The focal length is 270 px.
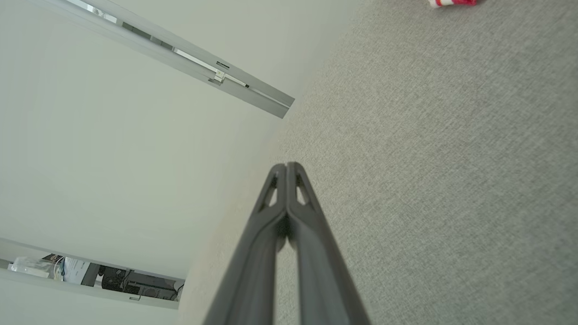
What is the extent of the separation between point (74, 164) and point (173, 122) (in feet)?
1.252

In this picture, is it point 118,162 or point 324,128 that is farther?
point 118,162

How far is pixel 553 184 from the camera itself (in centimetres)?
13.3

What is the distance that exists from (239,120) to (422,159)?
68.9 centimetres

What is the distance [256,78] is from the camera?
749mm

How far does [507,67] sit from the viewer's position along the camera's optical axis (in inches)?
6.53

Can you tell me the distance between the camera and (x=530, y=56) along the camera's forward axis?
0.156 metres

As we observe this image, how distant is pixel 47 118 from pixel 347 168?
3.005 feet

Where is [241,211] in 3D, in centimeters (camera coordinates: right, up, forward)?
(-8.2, -8.5, 46.8)

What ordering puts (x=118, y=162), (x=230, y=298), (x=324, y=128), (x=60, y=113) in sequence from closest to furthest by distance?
(x=230, y=298) → (x=324, y=128) → (x=60, y=113) → (x=118, y=162)

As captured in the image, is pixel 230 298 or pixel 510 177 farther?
pixel 510 177

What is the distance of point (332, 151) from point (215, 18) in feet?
1.784

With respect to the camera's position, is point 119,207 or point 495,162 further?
point 119,207

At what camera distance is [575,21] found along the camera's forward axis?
0.141 meters

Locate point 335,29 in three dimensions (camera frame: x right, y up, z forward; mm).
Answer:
(121, 347, 693)

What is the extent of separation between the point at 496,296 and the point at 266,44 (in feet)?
2.272

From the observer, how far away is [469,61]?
18.9cm

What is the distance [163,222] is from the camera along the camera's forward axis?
1.060 metres

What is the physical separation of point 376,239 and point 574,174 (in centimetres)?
11.7

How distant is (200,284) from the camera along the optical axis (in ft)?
1.729

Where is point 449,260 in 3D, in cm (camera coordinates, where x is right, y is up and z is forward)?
(9.3, -5.7, 16.2)

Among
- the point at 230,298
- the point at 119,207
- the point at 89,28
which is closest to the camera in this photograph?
the point at 230,298

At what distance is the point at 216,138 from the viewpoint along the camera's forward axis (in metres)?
0.854
